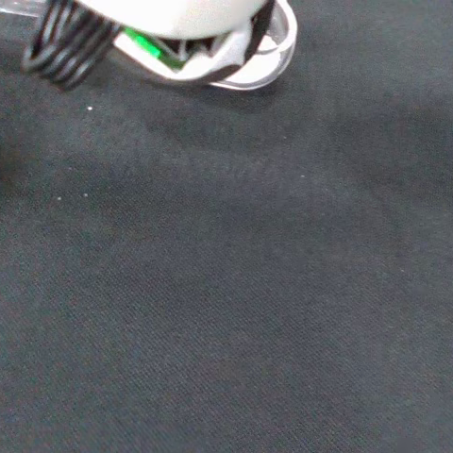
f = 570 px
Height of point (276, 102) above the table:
0.0 cm
